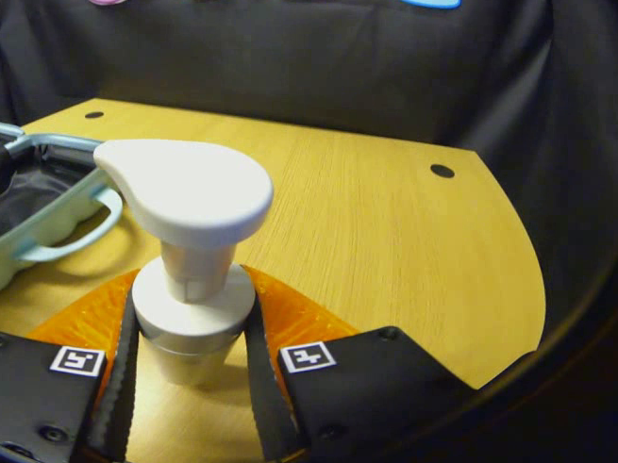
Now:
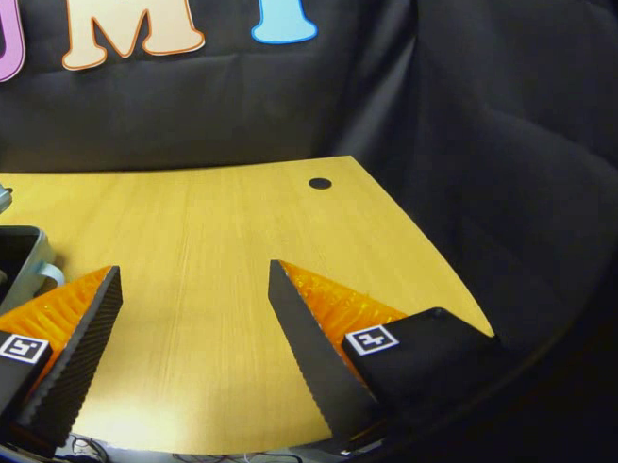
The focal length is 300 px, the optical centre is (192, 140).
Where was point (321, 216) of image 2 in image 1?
[438, 204]
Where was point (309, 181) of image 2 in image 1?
[431, 166]
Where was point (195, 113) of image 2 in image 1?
[321, 64]
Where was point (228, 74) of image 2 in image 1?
[362, 27]
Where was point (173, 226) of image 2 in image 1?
[271, 178]
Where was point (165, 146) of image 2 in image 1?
[281, 96]
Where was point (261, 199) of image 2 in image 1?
[376, 171]
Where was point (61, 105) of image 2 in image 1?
[175, 34]
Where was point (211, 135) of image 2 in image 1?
[334, 92]
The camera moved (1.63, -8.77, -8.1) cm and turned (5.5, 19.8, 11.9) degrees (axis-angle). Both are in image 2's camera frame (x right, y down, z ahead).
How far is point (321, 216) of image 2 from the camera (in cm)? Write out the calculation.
In image 1: (438, 204)
Lens distortion: too large to triangulate
Estimated depth ≈ 56.1 cm
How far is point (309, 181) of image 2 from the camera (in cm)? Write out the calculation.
In image 1: (431, 166)
Lens distortion: too large to triangulate
Estimated depth ≈ 70.3 cm
